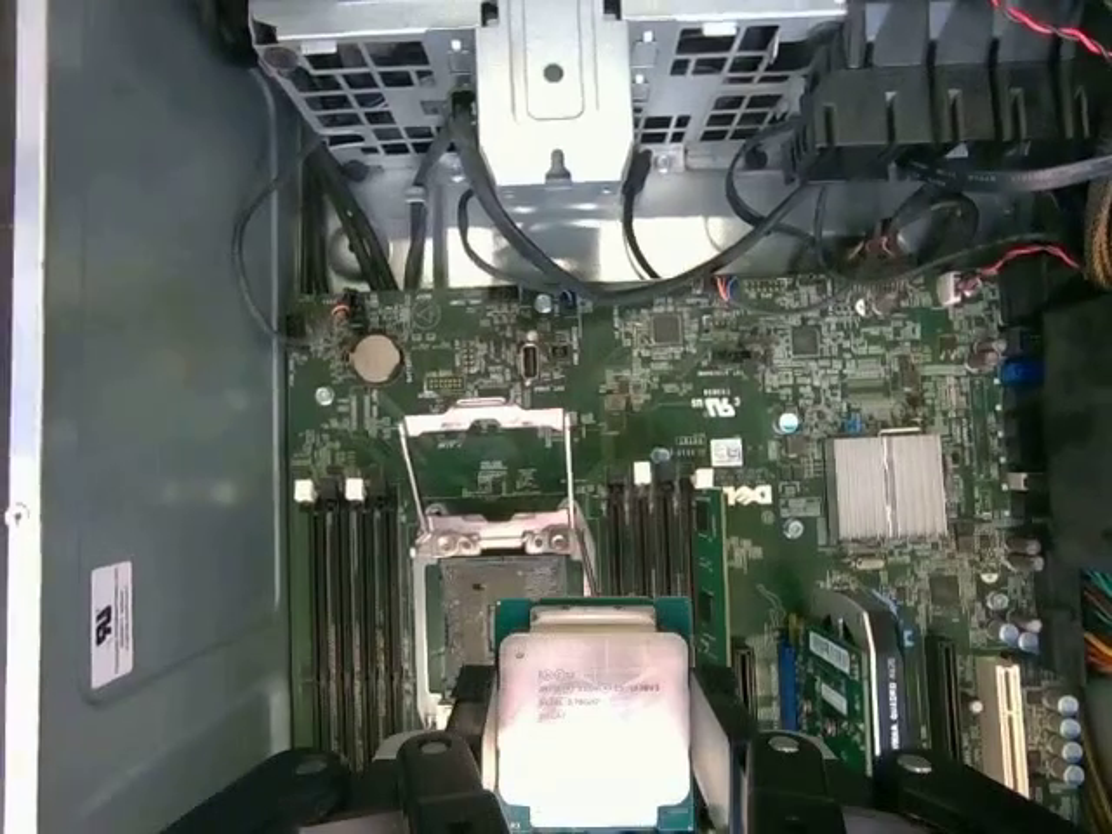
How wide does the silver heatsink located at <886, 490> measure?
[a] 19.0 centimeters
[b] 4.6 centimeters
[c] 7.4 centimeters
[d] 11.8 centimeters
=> b
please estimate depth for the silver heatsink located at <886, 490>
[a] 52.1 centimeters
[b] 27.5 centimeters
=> b
